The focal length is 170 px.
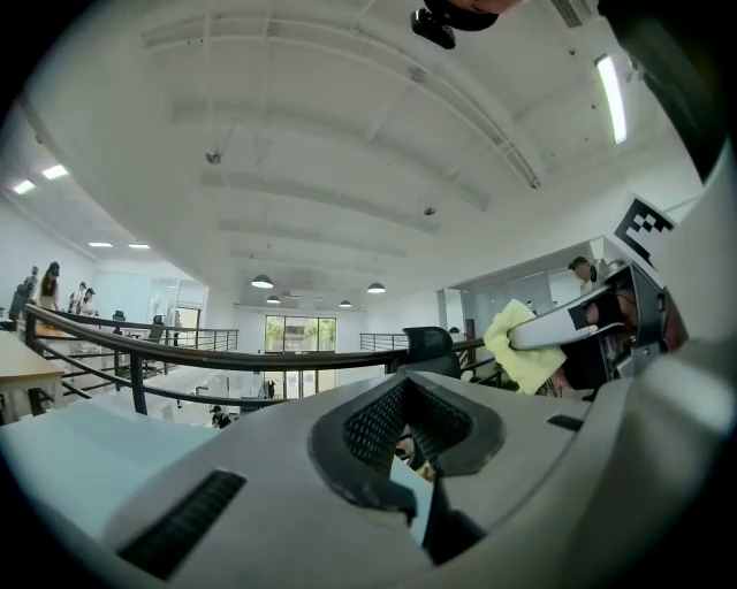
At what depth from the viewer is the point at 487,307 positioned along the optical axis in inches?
159.70

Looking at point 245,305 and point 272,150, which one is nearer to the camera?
point 272,150

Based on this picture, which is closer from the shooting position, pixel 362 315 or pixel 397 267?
pixel 397 267

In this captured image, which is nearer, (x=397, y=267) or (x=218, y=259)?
(x=218, y=259)

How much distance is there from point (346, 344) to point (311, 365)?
586.5cm

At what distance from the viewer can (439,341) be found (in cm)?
92.9

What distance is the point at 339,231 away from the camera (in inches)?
173.00

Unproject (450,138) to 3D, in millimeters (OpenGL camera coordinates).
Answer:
(1271, 2144, -1880)

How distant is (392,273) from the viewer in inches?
244.46

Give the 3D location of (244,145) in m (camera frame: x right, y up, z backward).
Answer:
(-1.750, 2.090, -1.817)

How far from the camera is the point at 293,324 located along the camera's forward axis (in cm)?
615.0

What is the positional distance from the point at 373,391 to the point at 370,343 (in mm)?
6518

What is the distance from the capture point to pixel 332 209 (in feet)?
11.836

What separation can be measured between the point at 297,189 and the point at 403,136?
212.8 cm

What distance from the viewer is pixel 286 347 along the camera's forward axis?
5904mm

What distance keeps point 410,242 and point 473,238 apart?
1.830 m

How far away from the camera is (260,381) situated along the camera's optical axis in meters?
5.614

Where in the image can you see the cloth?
[534, 368]
